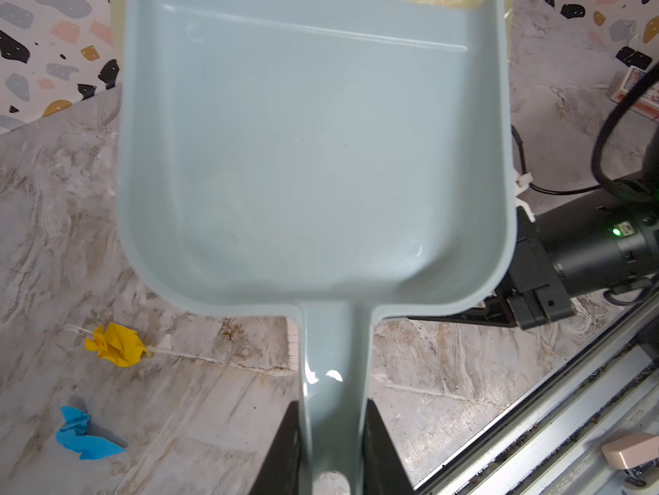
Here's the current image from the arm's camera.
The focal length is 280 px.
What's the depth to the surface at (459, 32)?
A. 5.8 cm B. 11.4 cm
B
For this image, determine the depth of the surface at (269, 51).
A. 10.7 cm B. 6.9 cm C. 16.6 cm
A
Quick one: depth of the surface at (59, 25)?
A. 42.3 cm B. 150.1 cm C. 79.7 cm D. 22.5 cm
A
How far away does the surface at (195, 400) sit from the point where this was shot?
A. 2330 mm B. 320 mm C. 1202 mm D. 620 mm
B
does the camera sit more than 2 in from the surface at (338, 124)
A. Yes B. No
A
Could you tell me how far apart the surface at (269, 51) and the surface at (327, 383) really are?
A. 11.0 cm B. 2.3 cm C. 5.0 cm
A
